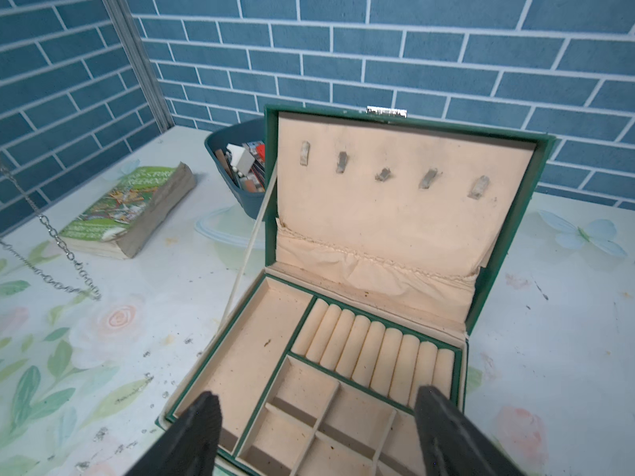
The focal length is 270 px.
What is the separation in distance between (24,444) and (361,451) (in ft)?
1.089

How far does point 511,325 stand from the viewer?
0.329 m

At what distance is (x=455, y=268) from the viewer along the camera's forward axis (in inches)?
10.39

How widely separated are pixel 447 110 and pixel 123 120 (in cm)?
74.7

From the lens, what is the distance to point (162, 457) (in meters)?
0.061

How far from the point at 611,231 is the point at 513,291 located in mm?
226

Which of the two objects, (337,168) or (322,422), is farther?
(337,168)

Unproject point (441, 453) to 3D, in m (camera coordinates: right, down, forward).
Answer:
(0.036, 0.059, 0.076)

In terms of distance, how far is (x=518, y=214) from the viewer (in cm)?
22.3

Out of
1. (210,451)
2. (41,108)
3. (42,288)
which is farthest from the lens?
(41,108)

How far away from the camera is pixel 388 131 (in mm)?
244

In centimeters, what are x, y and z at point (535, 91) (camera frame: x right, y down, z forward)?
(33.9, -21.1, 43.0)

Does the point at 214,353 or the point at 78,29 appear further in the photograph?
the point at 78,29

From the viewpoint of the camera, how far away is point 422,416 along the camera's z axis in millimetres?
88

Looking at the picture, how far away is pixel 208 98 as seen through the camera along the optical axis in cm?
68.3

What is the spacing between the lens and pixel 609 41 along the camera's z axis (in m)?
0.370

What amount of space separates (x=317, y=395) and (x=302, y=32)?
0.557 metres
